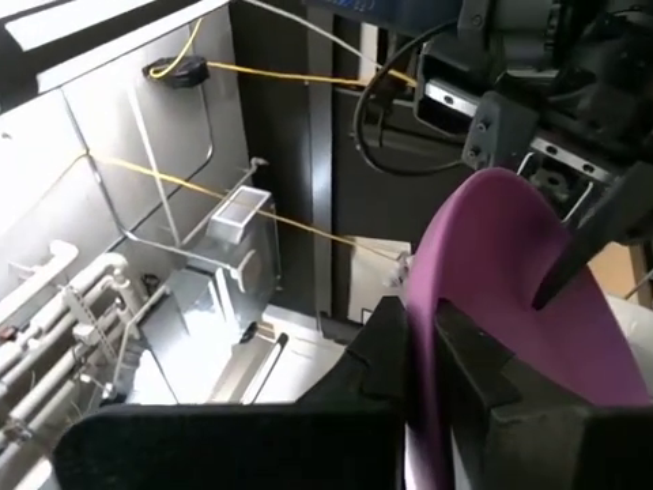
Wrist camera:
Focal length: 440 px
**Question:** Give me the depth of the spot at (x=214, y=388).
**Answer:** The distance between the lens and the spot at (x=214, y=388) is 3.83 meters.

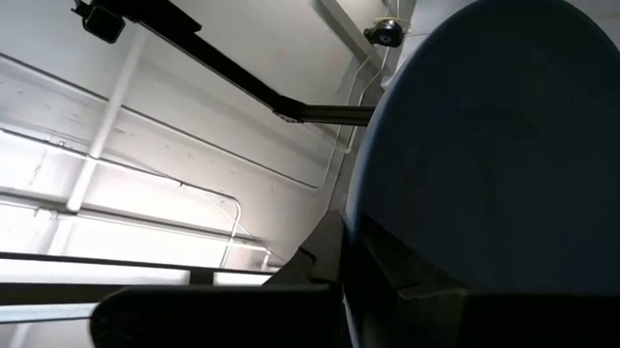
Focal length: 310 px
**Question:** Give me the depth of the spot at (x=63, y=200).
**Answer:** The distance between the lens and the spot at (x=63, y=200) is 1.54 meters.

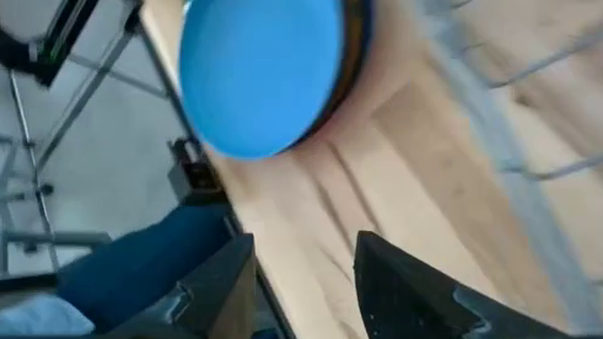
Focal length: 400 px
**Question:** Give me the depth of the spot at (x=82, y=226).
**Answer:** The distance between the lens and the spot at (x=82, y=226) is 2.02 meters.

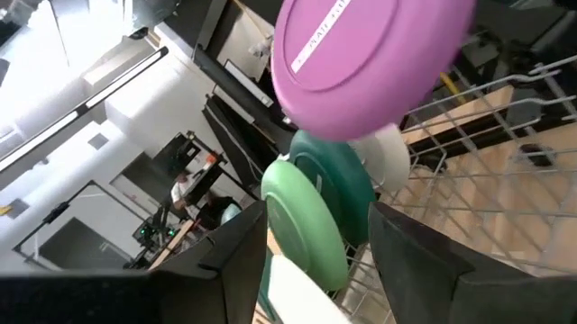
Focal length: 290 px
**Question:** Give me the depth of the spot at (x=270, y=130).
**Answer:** The distance between the lens and the spot at (x=270, y=130) is 2.15 meters.

